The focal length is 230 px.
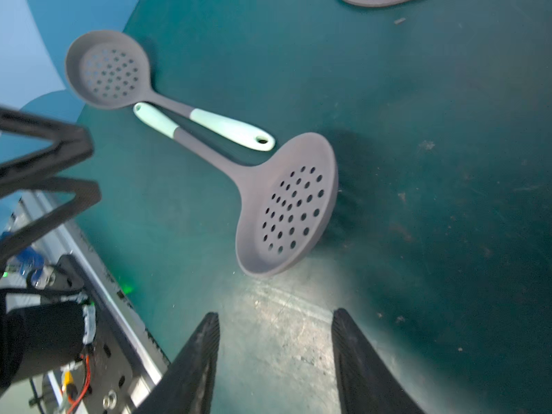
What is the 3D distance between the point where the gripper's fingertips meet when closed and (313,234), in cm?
4.8

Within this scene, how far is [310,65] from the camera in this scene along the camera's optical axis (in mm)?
218

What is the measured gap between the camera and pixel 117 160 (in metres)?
0.311

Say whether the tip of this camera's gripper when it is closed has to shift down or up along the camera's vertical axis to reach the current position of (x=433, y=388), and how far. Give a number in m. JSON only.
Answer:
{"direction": "down", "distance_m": 0.054}

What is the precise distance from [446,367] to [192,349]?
0.501 feet

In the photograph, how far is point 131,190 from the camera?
28.8 centimetres

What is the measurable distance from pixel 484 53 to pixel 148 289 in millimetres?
348

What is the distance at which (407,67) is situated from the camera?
0.598 ft

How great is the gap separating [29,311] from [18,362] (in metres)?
0.039

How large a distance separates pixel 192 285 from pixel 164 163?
140 mm

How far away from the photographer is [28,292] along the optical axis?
0.781ft

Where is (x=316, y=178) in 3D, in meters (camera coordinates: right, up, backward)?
(0.027, 0.018, -0.152)

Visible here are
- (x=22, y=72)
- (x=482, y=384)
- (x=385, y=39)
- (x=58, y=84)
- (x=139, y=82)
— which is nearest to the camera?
(x=482, y=384)

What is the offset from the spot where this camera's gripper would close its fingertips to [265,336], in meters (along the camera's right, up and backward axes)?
(-0.010, -0.050, -0.092)

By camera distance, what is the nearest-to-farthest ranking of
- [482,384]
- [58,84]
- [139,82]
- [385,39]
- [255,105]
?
[482,384]
[385,39]
[255,105]
[139,82]
[58,84]

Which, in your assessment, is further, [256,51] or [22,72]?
[22,72]

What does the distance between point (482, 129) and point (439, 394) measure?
0.157 meters

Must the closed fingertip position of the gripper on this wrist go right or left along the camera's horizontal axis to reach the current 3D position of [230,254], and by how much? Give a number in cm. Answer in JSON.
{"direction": "left", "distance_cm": 4.4}

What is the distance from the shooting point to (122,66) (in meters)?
0.304

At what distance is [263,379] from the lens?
185 millimetres

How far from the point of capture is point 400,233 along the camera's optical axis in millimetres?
165

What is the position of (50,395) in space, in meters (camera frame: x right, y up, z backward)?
(-0.250, -0.194, -0.260)

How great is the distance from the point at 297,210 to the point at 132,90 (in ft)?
0.980

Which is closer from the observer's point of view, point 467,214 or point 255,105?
point 467,214

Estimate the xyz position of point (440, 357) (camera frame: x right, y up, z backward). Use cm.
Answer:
(9.8, -8.4, -14.7)

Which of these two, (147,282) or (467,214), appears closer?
(467,214)

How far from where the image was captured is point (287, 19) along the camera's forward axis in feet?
0.784
